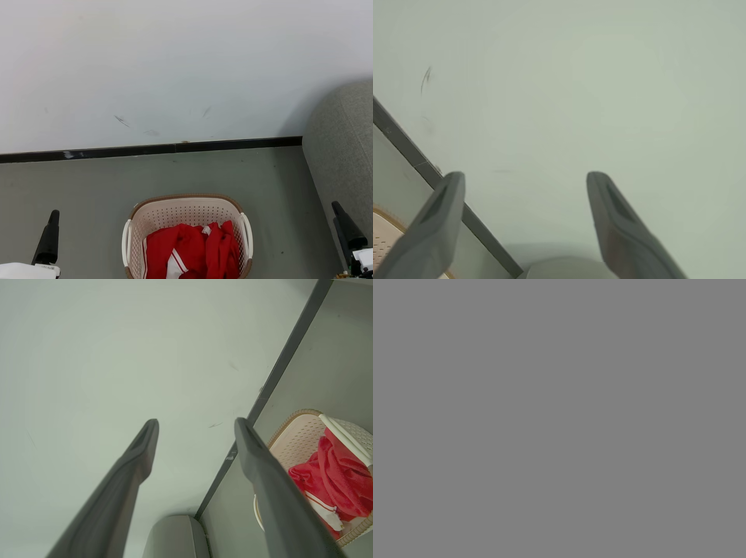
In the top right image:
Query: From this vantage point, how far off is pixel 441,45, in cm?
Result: 53.2
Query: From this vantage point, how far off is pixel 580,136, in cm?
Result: 62.6
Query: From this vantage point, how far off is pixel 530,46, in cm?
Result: 52.7
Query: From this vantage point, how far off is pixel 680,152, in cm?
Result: 63.4
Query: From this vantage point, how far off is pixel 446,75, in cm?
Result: 56.4
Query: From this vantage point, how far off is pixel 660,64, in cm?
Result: 53.6
